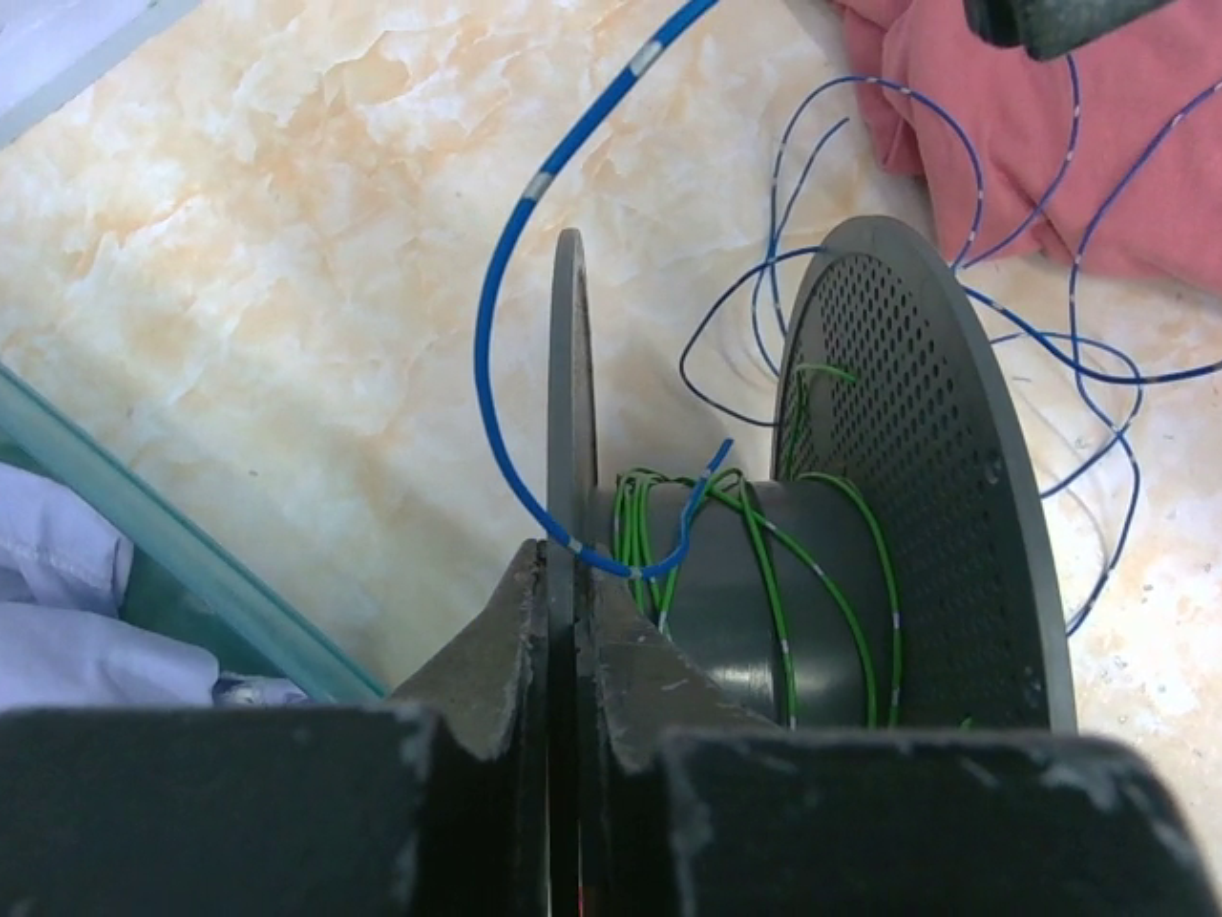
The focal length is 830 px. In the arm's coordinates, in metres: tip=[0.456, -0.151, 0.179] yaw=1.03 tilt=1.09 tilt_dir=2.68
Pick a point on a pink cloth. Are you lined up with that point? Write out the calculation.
Pink cloth: at (1201, 228)
Where the gripper would land if lowered straight down: (624, 601)
Gap right in the image ≈ 0.192 m
Gap up in the image ≈ 0.117 m
Image right, in the arm's axes = (cos(yaw), sin(yaw)) = (cos(1.03), sin(1.03)) = (0.515, 0.857)
Image up, in the arm's axes = (-sin(yaw), cos(yaw)) = (-0.857, 0.515)
Move = gap right · image right + gap up · image up = 0.192 · (0.515, 0.857) + 0.117 · (-0.857, 0.515) = (-0.001, 0.225) m
Target = tip + move = (0.456, -0.151) + (-0.001, 0.225) = (0.455, 0.074) m
Distance to move = √((-0.001)² + 0.225²) = 0.225 m
Lined up (within 0.02 m)? 0.225 ≥ 0.02, so no
